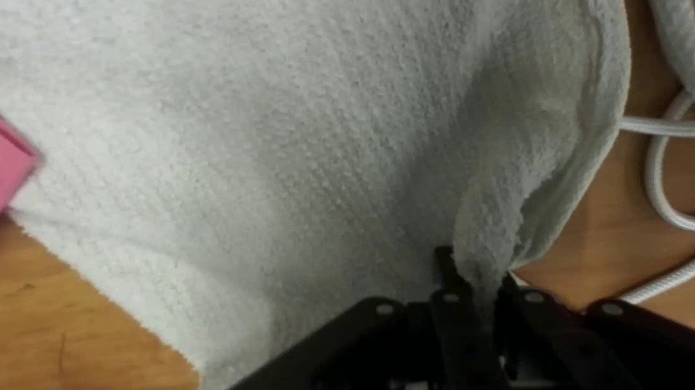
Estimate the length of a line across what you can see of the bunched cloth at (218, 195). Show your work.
Real size ≈ 20.7 cm
Edges: (16, 195), (583, 195)
Size in pixels = 583 - 16 = 567 px
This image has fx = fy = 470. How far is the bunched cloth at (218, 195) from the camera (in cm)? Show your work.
Depth = focal length × real size / size in pixels = 470 × 20.7 / 567 = 17.2 cm
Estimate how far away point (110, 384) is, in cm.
20.3
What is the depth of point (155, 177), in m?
0.172
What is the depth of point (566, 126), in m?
0.161
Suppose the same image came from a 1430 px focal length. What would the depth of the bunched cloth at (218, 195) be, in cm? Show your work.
Depth = focal length × real size / size in pixels = 1430 × 20.7 / 567 = 52.2 cm
